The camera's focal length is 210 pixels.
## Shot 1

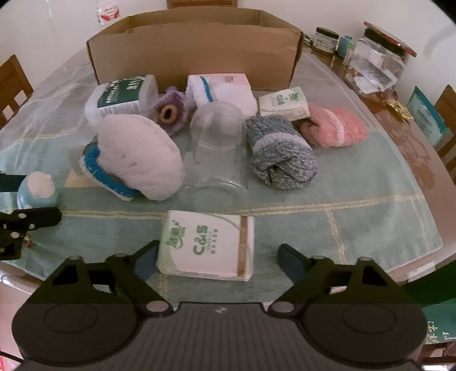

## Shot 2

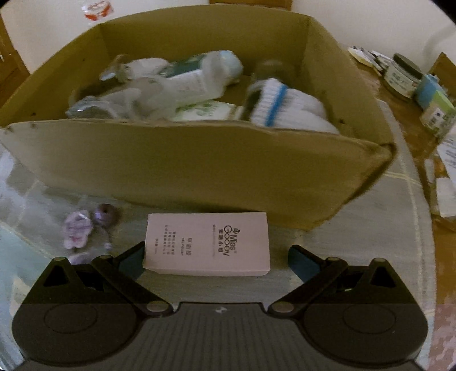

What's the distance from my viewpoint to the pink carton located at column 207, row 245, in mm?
Approximately 111mm.
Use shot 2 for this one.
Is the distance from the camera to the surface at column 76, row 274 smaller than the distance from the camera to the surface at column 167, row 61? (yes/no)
yes
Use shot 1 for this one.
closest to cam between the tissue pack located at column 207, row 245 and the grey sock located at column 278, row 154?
the tissue pack
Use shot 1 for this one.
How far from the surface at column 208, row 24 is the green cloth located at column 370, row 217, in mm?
They're about 272mm apart.
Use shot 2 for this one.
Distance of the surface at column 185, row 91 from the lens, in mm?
About 171mm from the camera.
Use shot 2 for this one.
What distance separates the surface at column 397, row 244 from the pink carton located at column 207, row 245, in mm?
That's roughly 175mm.
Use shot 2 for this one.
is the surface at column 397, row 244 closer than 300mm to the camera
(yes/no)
yes
